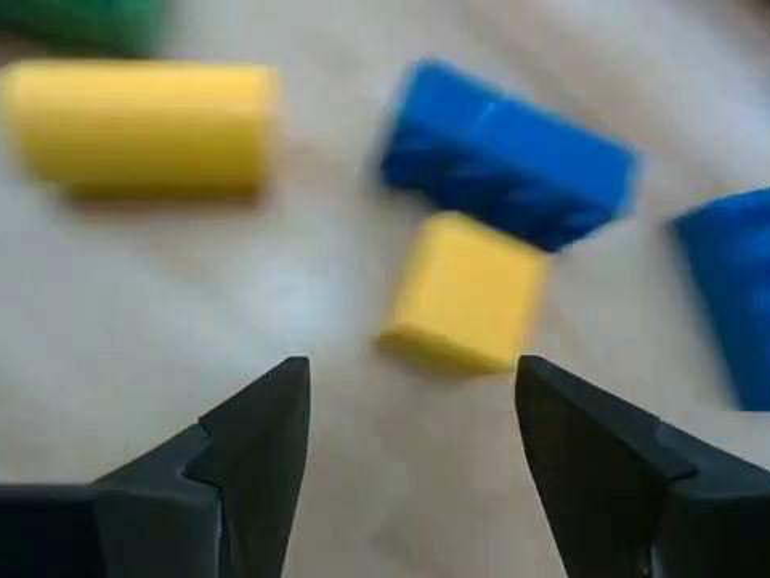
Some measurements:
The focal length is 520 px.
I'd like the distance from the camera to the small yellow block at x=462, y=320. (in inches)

Close to 5 in.

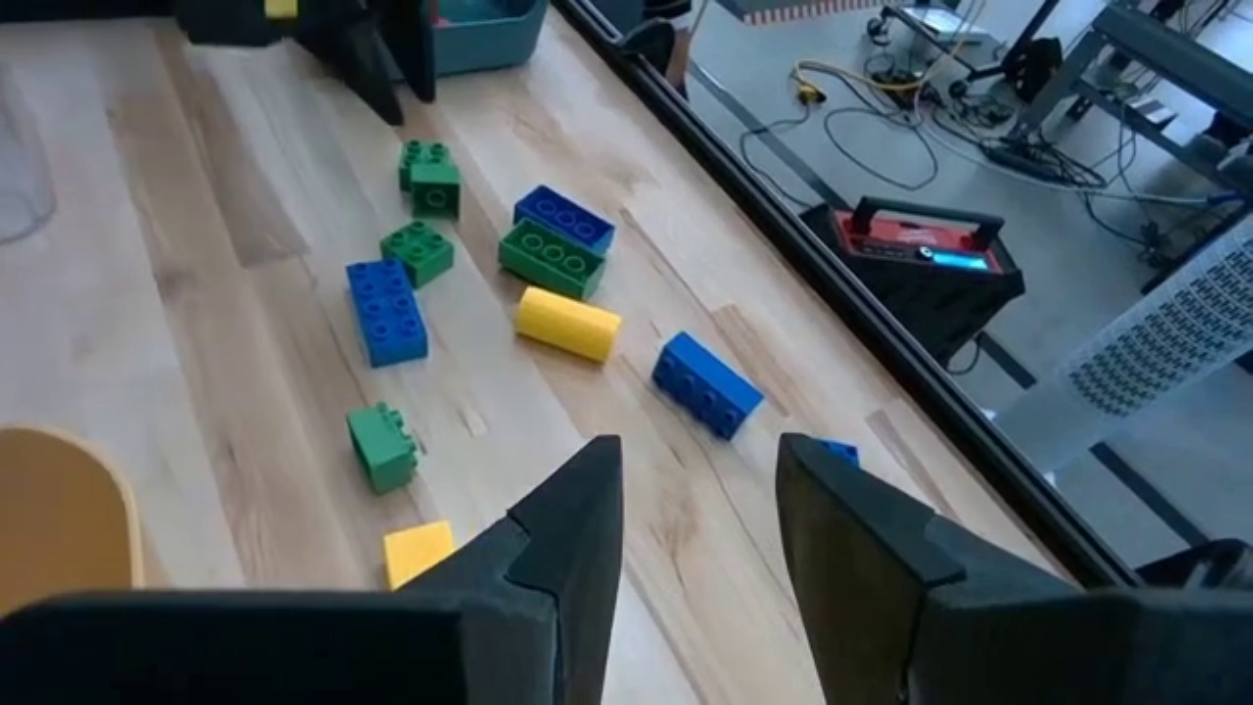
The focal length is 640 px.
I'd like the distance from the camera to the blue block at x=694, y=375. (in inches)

Close to 15 in.

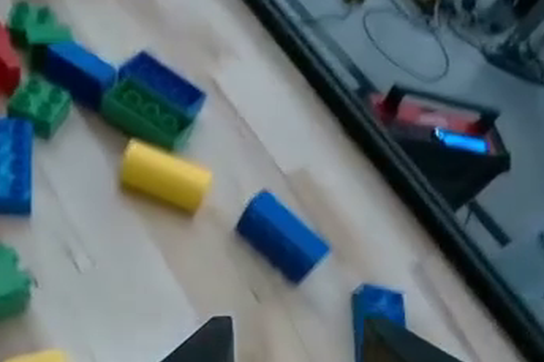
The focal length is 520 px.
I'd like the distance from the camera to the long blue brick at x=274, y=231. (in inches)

Close to 14 in.

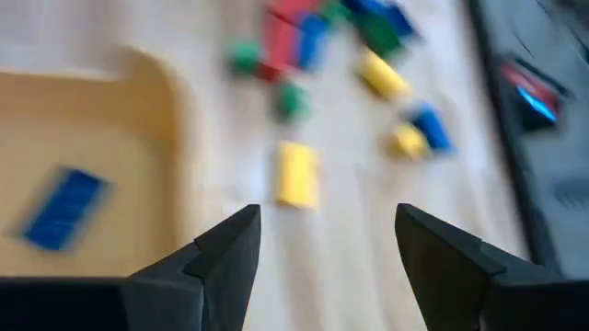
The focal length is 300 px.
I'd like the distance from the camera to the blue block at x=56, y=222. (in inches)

Close to 10 in.

